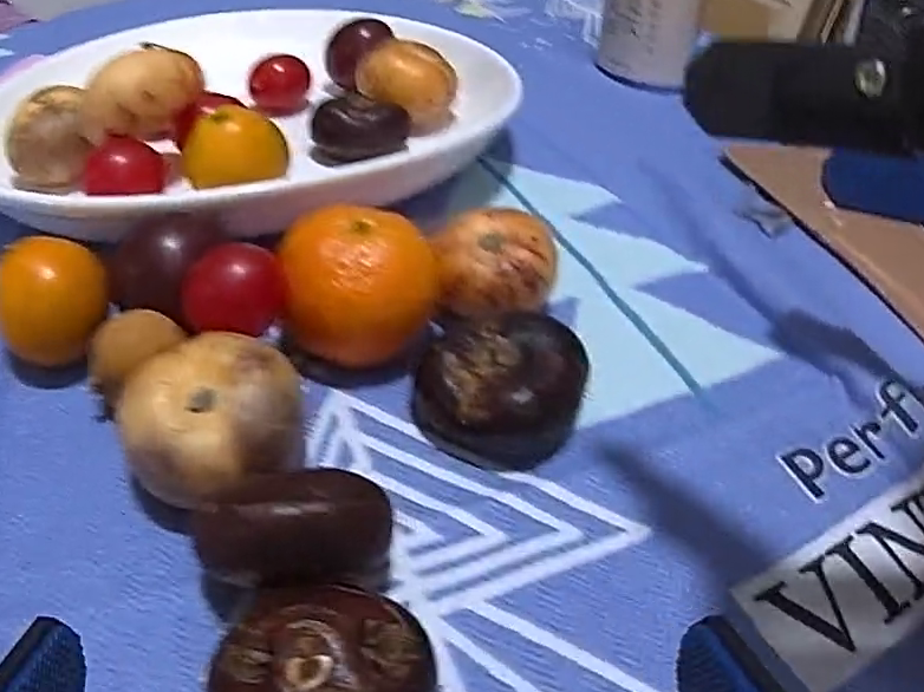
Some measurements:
1. Which is nearer to bumping into the top border of the picture: the orange at (360, 272) or the tan round fruit at (209, 416)?
the orange
2. Along the camera's left-right direction, which way would the orange at (360, 272) have to move to get farther from the tan round fruit at (209, 416): left or right?
right
3. Which way would a fan aimed from the orange at (360, 272) at the tan round fruit at (209, 416) push the air, right or left as seen by the camera?
left
4. In top-left-origin pixel coordinates, is the y of the orange at (360, 272) minus the y of the tan round fruit at (209, 416) negative or positive?
negative
